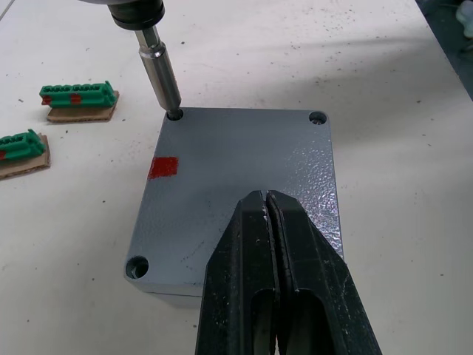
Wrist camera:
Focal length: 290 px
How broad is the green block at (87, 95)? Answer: 0.6 inches
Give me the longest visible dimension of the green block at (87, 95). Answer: 1.9 inches
